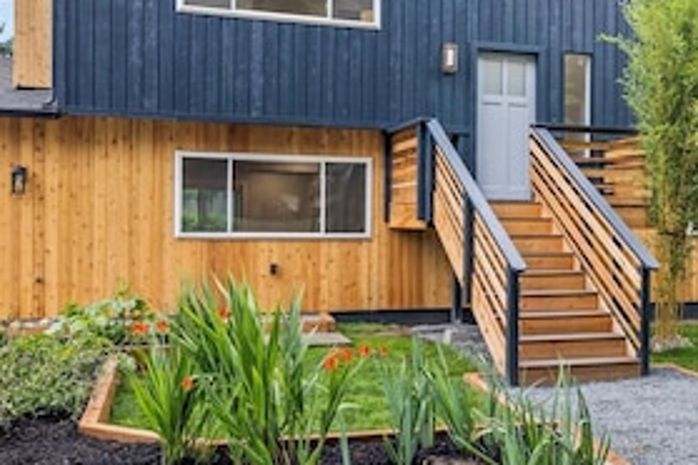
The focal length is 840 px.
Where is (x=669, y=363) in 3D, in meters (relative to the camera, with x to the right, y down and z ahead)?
(2.73, 1.12, 6.90)

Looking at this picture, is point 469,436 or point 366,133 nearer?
point 469,436

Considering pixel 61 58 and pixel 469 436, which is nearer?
pixel 469 436

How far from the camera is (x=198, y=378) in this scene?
11.5 ft

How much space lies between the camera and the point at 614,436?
184 inches

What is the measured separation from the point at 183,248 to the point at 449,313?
3140mm

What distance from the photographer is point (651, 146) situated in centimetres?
778

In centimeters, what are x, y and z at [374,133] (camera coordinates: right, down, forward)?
(31, -114, 973)

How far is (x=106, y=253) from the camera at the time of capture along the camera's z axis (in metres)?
9.10

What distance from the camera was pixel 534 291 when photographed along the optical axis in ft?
23.2

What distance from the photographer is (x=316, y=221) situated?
954 centimetres

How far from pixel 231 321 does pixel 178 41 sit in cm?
594

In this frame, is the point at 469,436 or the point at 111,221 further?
the point at 111,221

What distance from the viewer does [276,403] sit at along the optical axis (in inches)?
135

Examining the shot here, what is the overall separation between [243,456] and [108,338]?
4.02 metres

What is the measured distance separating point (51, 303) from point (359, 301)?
127 inches

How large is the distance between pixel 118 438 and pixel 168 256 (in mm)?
4935

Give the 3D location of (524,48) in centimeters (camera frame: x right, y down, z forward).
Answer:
(209, -218, 982)

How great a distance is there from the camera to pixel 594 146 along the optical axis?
30.6ft

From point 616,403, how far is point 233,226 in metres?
5.06

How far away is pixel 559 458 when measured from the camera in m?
3.36
